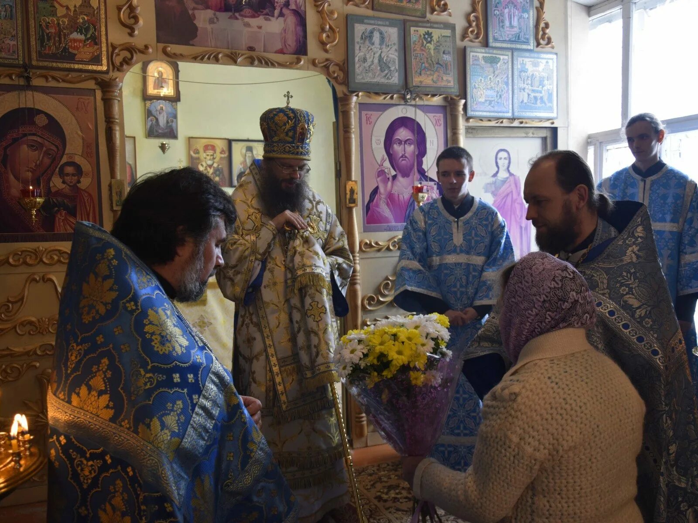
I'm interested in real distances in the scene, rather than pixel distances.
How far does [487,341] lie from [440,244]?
1.82 m

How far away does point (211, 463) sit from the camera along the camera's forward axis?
5.20 feet

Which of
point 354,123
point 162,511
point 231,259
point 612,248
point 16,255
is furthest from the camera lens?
point 354,123

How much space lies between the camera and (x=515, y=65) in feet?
16.9

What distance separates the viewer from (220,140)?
470 cm

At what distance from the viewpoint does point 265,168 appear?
3.42 m

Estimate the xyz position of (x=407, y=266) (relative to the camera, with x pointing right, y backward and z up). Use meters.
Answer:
(0.38, -3.97, -0.04)

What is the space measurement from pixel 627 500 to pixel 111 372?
1333mm

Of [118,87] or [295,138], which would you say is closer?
[295,138]

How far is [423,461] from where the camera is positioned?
5.83 ft

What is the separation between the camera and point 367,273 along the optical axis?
481 cm

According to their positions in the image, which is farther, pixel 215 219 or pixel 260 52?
pixel 260 52

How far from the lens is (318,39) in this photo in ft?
14.7

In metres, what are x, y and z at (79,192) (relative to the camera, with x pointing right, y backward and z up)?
(-1.74, -3.95, 0.45)

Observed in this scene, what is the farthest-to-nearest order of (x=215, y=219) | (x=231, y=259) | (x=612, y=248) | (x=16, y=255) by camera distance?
(x=16, y=255) > (x=231, y=259) > (x=612, y=248) > (x=215, y=219)

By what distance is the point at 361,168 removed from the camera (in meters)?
4.74

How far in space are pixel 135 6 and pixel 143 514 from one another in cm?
351

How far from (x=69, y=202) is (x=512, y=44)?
12.2ft

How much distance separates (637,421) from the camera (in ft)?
4.98

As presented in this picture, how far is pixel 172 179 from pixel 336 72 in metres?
3.06

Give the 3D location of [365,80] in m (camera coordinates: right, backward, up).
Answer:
(0.13, -4.64, 1.38)

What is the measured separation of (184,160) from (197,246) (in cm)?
302

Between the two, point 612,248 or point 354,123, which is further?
point 354,123
